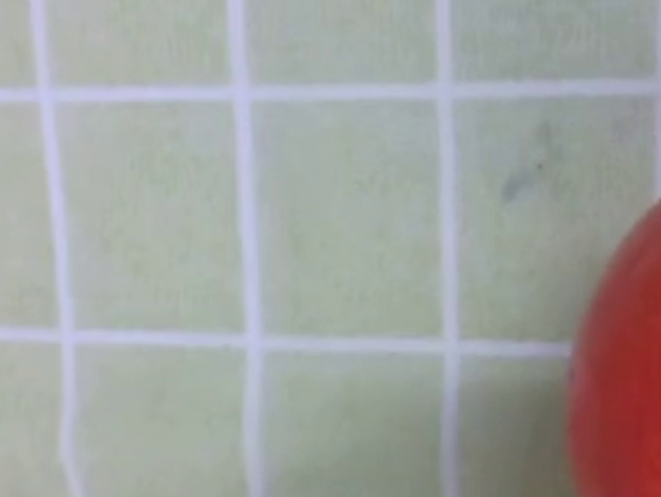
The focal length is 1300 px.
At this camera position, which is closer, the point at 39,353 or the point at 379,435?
the point at 379,435

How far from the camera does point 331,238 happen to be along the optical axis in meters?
0.257

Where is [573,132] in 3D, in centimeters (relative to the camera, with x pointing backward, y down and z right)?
(-23.8, -2.1, 4.4)

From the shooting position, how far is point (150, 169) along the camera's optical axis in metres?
0.269

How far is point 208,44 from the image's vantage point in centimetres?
26.1

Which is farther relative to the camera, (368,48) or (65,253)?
(65,253)

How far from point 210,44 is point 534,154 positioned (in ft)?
0.220

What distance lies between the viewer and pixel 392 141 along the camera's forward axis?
0.251 m

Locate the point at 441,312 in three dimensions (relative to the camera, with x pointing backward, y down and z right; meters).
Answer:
(-0.252, 0.012, 0.021)

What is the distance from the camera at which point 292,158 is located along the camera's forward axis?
258 millimetres

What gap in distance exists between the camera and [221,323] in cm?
26.9

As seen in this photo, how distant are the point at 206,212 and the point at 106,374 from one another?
0.043 metres

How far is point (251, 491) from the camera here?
0.271 meters

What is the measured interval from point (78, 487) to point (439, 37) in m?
0.124

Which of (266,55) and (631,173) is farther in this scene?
(266,55)

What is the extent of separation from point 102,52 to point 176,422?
0.076 m

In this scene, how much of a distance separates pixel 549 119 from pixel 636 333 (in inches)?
2.77

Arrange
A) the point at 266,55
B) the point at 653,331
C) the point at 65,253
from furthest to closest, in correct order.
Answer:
the point at 65,253 → the point at 266,55 → the point at 653,331

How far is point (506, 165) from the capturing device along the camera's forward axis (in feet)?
0.799

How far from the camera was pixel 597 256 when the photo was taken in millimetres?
240

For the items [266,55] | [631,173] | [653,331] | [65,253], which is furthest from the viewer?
[65,253]

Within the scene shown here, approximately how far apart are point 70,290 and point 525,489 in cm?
10.4

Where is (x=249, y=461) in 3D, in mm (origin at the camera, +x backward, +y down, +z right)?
(-271, 44, -17)
